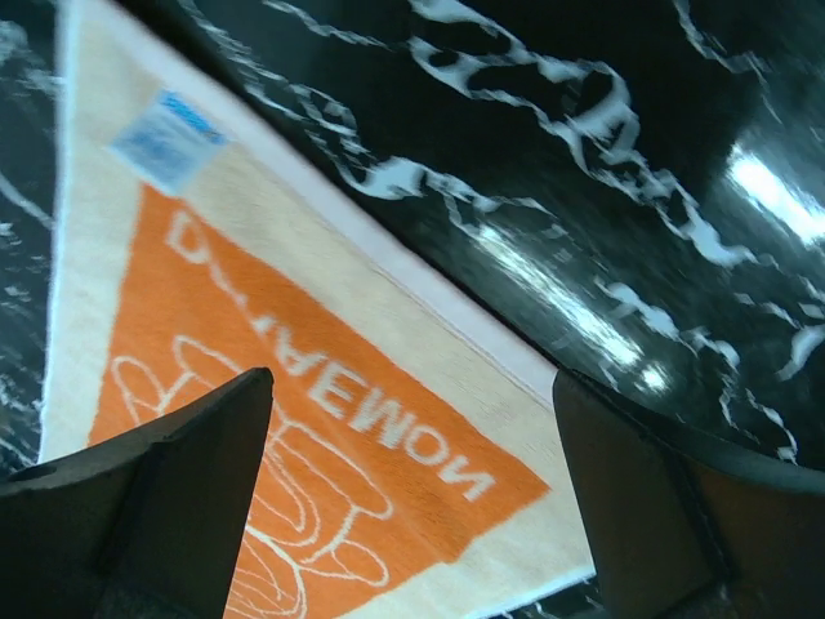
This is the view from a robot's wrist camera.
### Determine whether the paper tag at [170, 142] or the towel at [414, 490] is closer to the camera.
paper tag

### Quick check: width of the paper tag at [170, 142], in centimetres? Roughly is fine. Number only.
4

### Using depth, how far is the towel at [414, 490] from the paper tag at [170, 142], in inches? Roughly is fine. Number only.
8

